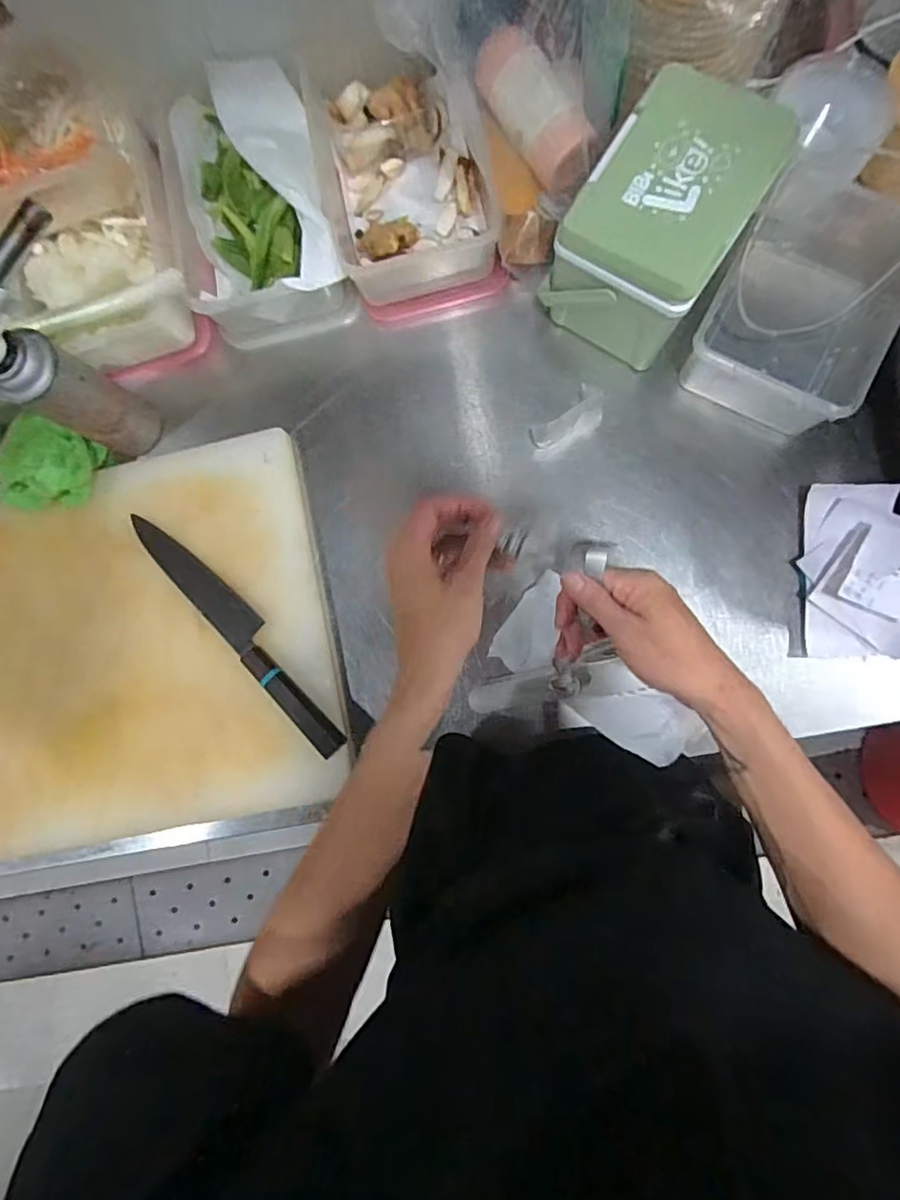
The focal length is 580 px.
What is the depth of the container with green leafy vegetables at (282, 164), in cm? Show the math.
Edges: (208, 63), (286, 342)
Real size ~ 31.0 cm
Size in the image = sqrt((286 - 208)**2 + (342 - 63)**2) = 290 px
Distance from the camera = focal length * real size / size in the image = 580 * 31.0 / 290 = 62.0 cm
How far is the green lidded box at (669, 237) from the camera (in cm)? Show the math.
Edges: (741, 86), (578, 338)
Real size ~ 27.7 cm
Size in the image = sqrt((741 - 578)**2 + (338 - 86)**2) = 300 px
Distance from the camera = focal length * real size / size in the image = 580 * 27.7 / 300 = 53.6 cm
